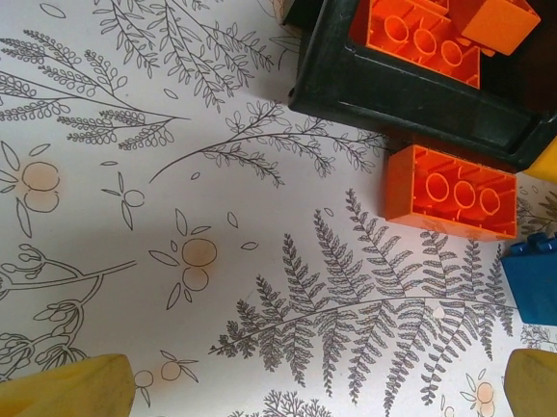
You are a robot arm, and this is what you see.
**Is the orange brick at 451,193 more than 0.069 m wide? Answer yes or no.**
no

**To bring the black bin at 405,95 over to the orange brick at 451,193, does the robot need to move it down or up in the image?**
down

